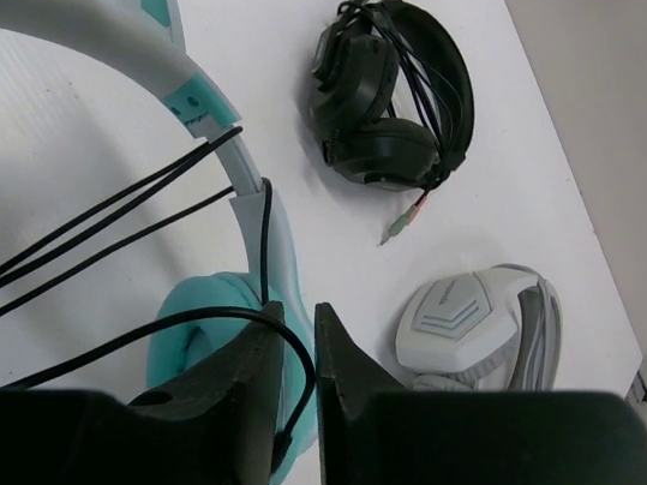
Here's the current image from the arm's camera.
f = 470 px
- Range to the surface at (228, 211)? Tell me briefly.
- 34.3cm or so.
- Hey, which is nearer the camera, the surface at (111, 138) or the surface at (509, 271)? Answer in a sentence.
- The surface at (111, 138) sits closer.
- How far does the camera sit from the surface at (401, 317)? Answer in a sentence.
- It's about 43.5cm away.
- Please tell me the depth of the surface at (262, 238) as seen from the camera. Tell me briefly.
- About 18.8cm.
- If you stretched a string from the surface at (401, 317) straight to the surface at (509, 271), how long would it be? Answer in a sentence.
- It's about 10.6cm.
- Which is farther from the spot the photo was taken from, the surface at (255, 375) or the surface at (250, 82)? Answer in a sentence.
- The surface at (250, 82) is deeper.
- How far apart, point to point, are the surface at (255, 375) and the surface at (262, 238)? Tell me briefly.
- Close to 10.6cm.
